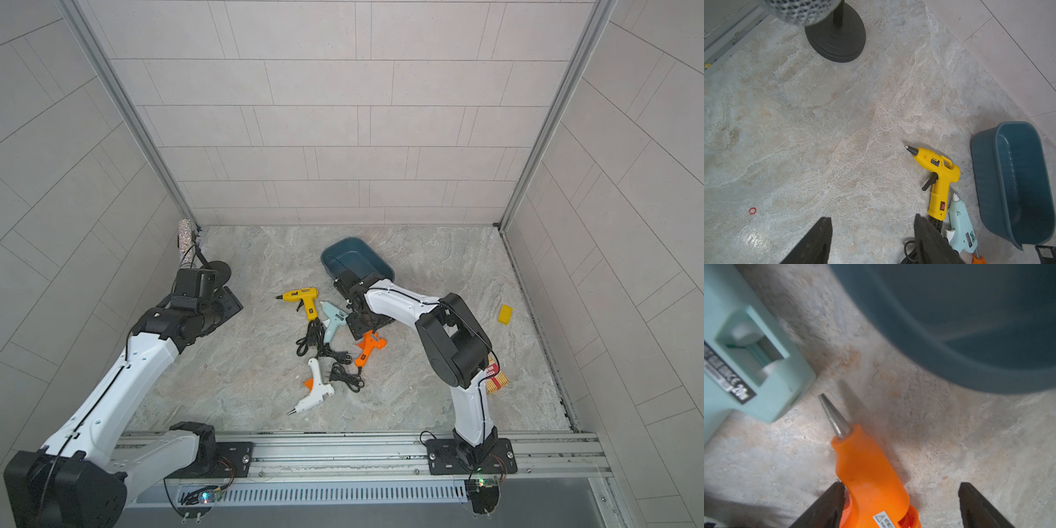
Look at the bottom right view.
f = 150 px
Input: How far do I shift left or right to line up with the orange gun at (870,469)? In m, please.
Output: left 0.019 meters
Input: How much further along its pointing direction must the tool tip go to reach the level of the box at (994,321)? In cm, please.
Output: about 4.1 centimeters
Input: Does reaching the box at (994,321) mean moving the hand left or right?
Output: right
